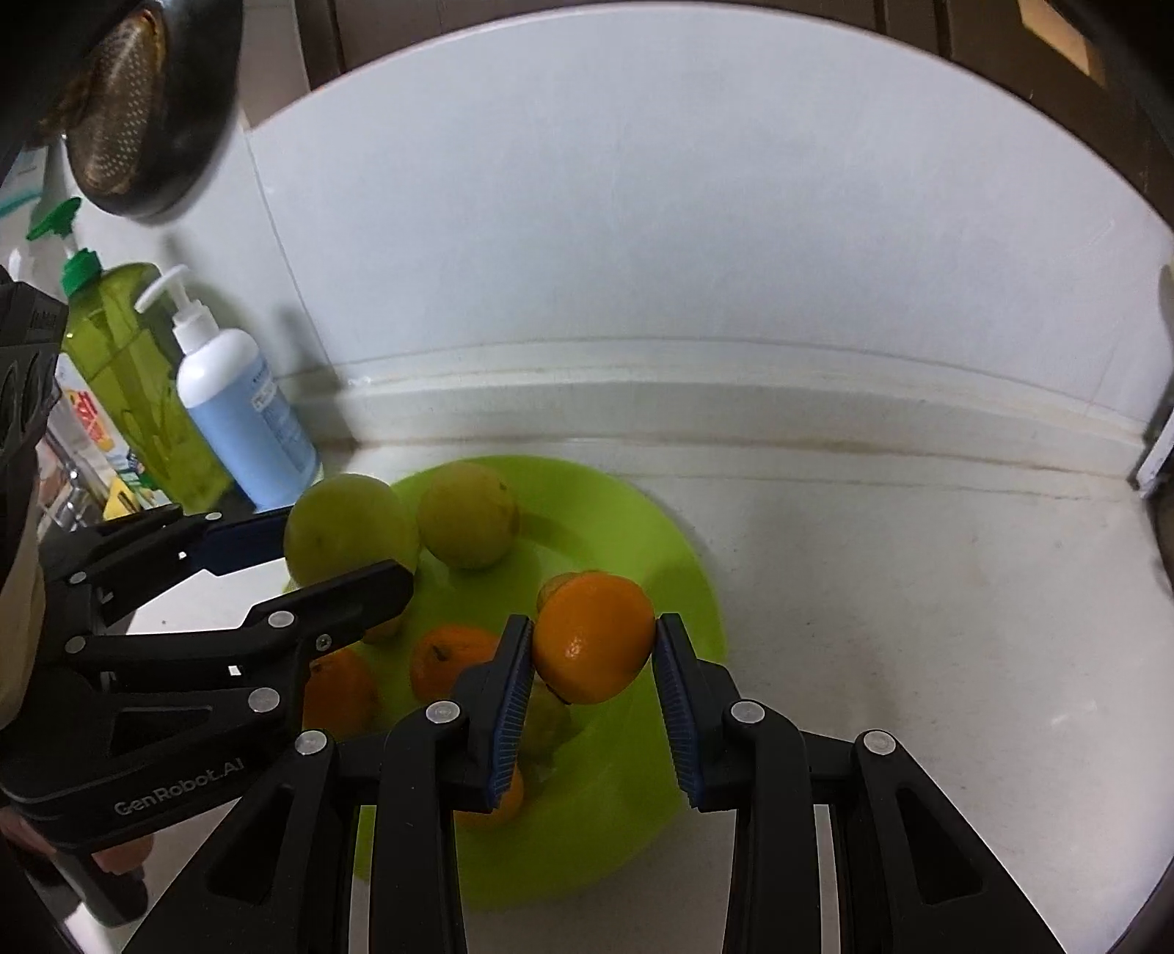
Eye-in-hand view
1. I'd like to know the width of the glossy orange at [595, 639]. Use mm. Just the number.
31
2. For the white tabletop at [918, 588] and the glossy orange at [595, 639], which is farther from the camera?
white tabletop
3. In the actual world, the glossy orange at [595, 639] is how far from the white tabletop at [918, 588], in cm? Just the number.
18.6
